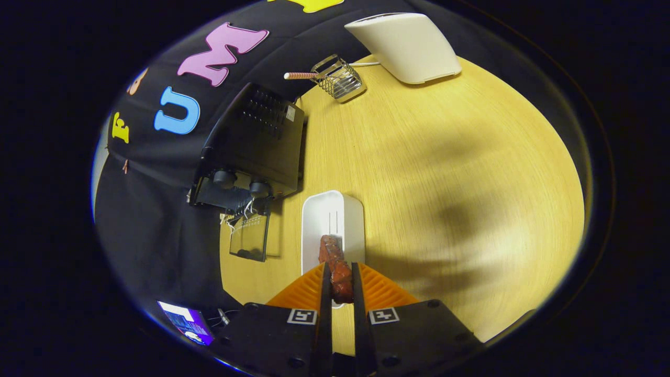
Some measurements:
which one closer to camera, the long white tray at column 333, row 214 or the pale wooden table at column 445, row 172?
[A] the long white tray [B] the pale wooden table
[B] the pale wooden table
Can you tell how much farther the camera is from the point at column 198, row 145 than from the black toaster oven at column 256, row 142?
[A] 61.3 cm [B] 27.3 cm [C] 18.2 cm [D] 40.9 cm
[D] 40.9 cm
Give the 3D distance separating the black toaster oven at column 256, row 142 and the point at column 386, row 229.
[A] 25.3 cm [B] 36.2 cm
[A] 25.3 cm
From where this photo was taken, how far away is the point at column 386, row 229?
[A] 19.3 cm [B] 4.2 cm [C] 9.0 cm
[A] 19.3 cm
